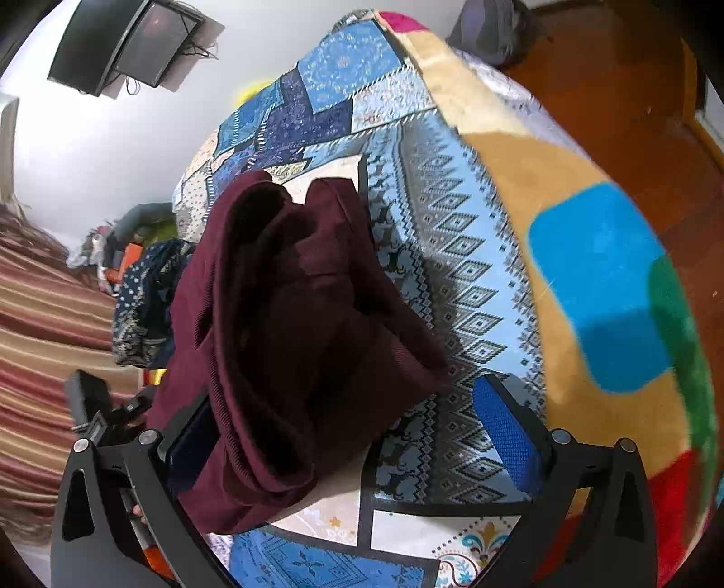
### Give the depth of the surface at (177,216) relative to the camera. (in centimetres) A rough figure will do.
approximately 61 cm

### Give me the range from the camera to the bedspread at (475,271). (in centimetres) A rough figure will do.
approximately 14 cm

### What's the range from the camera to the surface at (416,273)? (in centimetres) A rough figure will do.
approximately 15 cm

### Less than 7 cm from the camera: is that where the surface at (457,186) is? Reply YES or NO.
NO

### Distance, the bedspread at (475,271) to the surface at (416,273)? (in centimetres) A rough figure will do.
approximately 3 cm

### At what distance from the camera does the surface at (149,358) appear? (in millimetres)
approximately 443 mm

